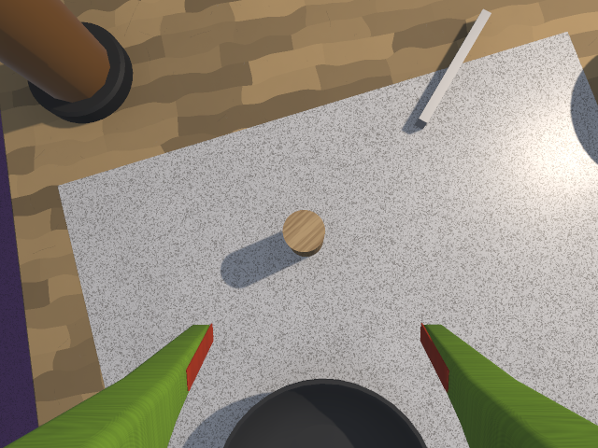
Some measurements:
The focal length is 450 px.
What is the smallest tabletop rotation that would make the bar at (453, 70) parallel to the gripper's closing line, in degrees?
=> Approximately 59 degrees
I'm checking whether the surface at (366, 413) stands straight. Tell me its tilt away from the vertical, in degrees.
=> Approximately 45 degrees
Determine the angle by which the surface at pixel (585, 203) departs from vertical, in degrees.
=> Approximately 90 degrees
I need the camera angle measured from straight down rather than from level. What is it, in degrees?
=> Approximately 7 degrees
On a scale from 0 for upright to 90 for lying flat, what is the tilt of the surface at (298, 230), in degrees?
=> Approximately 90 degrees
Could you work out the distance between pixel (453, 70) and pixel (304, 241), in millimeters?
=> Approximately 208 mm
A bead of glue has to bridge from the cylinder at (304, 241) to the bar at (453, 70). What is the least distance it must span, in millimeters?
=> Approximately 127 mm
